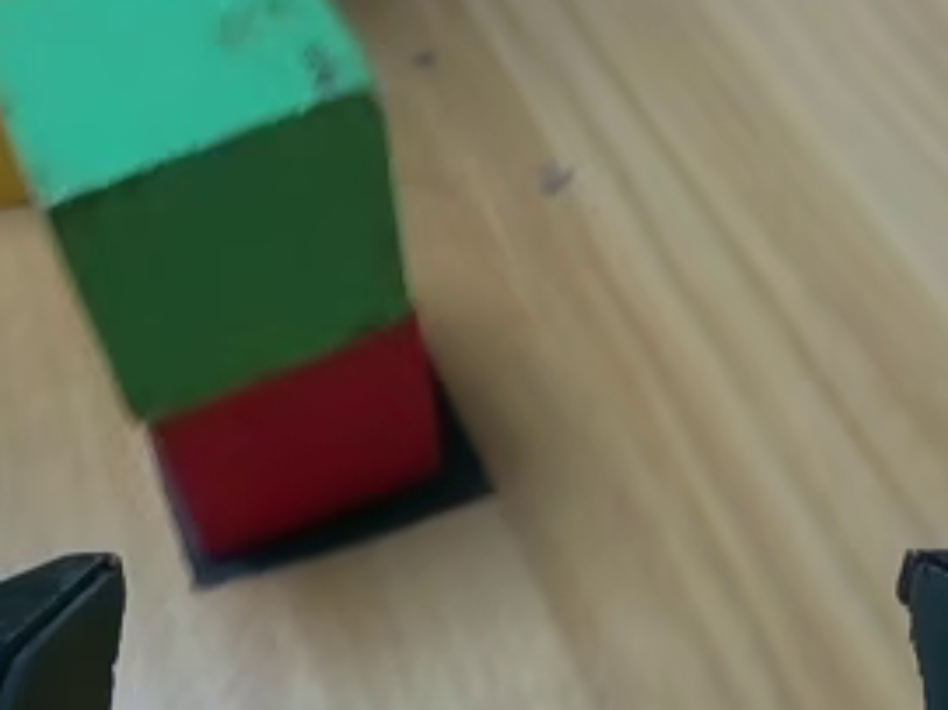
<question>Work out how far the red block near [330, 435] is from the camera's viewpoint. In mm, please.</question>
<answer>Roughly 198 mm.</answer>
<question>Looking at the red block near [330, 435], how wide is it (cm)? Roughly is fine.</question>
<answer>About 4 cm, judging by the image.</answer>
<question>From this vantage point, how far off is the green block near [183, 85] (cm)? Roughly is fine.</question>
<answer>The green block near [183, 85] sits about 15 cm away.</answer>
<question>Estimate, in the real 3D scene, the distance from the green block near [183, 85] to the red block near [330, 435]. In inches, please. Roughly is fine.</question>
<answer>Around 2 in, point to point.</answer>
